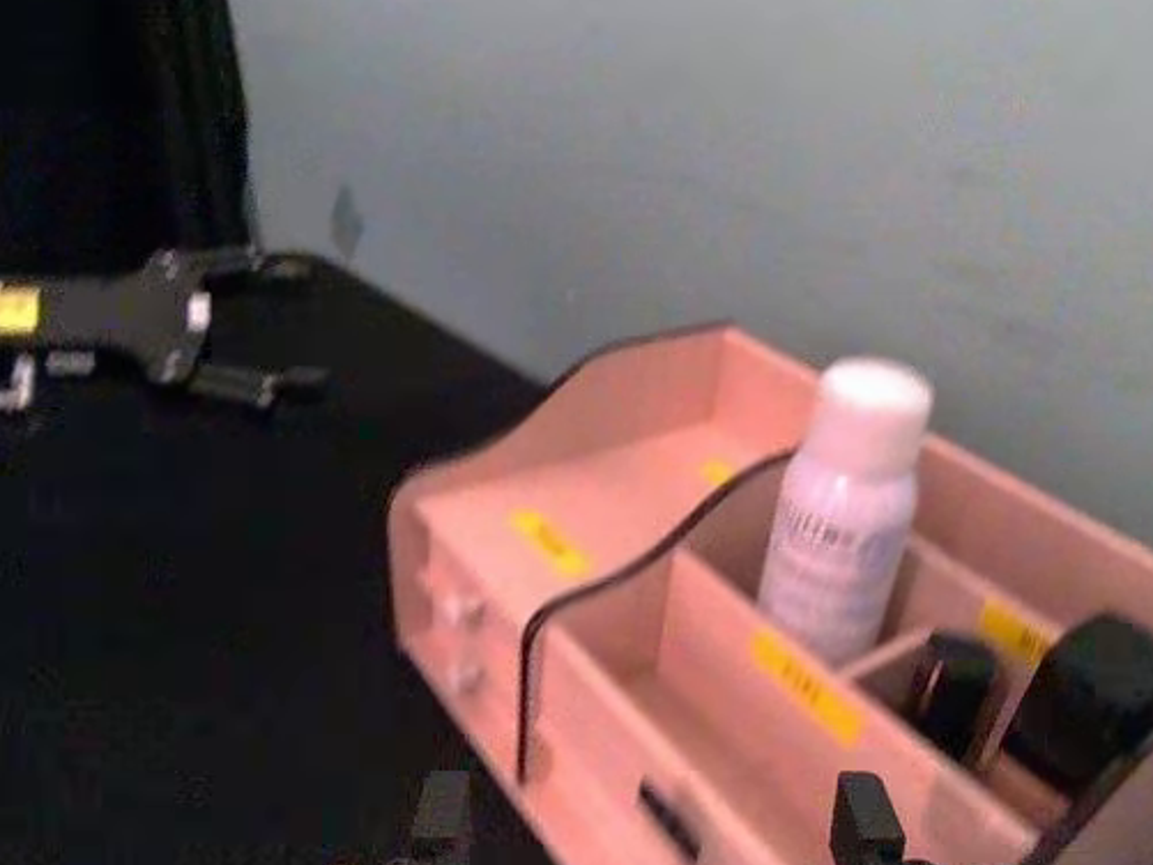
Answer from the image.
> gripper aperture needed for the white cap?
33 millimeters.
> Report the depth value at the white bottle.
284 millimeters.
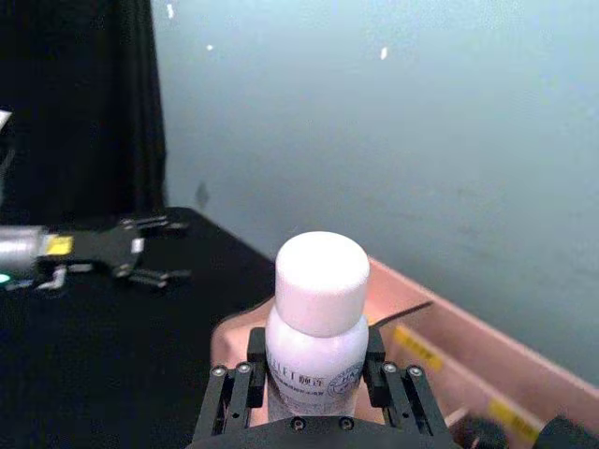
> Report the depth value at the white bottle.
125 millimeters.
